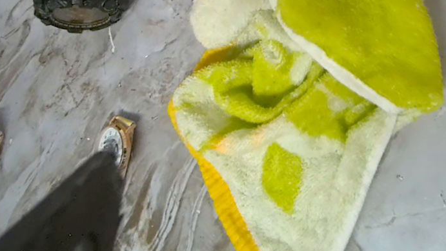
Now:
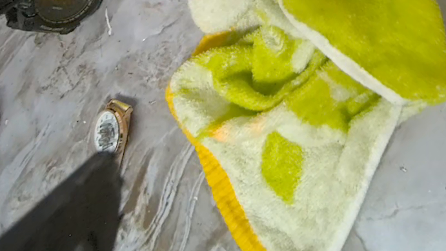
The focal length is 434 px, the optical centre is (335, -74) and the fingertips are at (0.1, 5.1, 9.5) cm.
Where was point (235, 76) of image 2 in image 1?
[236, 90]
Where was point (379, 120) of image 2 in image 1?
[375, 130]
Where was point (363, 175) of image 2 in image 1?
[360, 183]
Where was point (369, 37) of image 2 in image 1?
[364, 48]
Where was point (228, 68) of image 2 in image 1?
[229, 82]
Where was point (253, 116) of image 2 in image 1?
[254, 128]
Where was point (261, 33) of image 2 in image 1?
[260, 48]
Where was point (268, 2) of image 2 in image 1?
[267, 16]
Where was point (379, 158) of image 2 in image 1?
[375, 166]
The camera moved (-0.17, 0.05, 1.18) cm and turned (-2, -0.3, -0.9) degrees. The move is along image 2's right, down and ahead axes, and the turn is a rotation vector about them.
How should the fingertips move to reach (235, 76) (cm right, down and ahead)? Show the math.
In image 1: (236, 90)
Lens distortion: small
With the camera's turn undone = (236, 90) rotated by (2, 0.3, 0.9) degrees = (237, 71)
Shift in y = 71 - 76 = -5 px, too small to triangulate
Depth ≈ 25.6 cm
Right of the camera ≈ -5.9 cm
Down from the camera ≈ 8.3 cm
Offset = (right, down, depth) - fingertips = (-5.9, 8.3, 25.6) - (0.1, 5.1, 9.5) = (-6.0, 3.2, 16.1) cm
Would the fingertips close on that exact spot? no
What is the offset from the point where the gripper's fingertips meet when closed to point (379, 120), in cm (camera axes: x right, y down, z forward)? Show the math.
In image 1: (375, 130)
Lens distortion: small
With the camera's turn undone = (375, 130) rotated by (2, 0.3, 0.9) degrees = (374, 112)
Shift in y = 112 - 120 = -8 px, too small to triangulate
Depth ≈ 22.6 cm
Right of the camera ≈ 2.3 cm
Down from the camera ≈ 9.5 cm
Offset = (right, down, depth) - fingertips = (2.3, 9.5, 22.6) - (0.1, 5.1, 9.5) = (2.2, 4.4, 13.1) cm
Would the fingertips close on that exact spot? no
